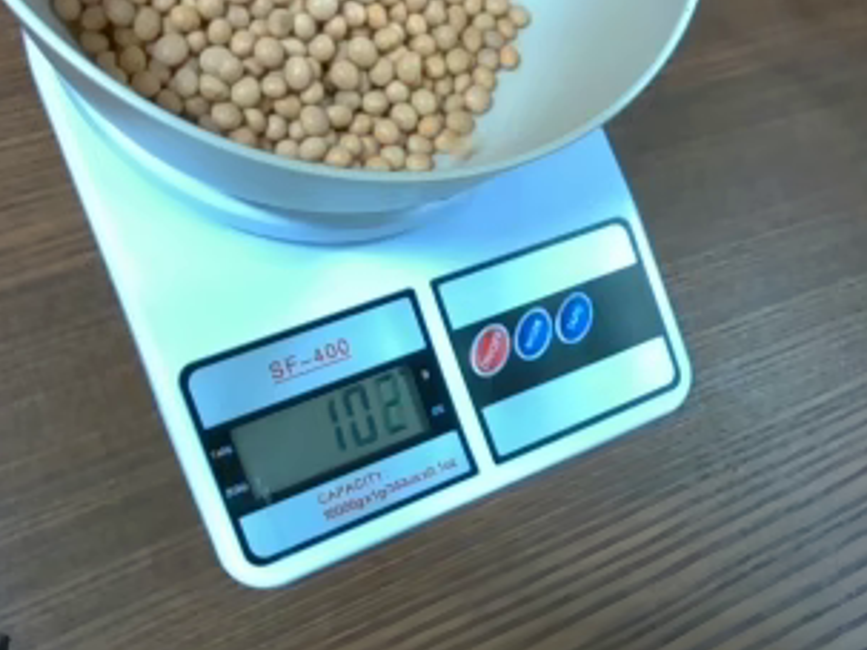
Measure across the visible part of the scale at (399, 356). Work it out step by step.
True size ≈ 15.0 cm
Edge pixels: (130, 324), (606, 144)
Size in the image = √((606 − 130)² + (324 − 144)²) = 509 px
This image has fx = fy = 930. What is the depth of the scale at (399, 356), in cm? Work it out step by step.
Depth = focal length × true size ÷ size in the image = 930 × 15.0 ÷ 509 = 27.4 cm
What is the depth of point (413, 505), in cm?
25.8
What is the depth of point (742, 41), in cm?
34.1
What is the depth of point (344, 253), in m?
0.255
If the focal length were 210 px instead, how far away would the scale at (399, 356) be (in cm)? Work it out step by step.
Depth = focal length × true size ÷ size in the image = 210 × 15.0 ÷ 509 = 6.2 cm
